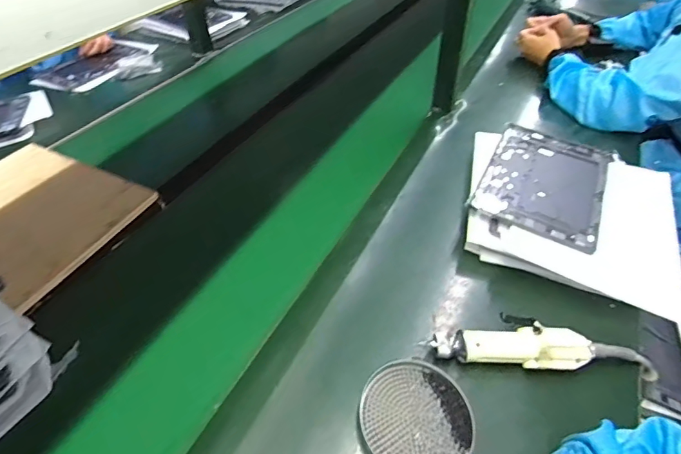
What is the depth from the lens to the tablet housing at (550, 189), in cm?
68.8
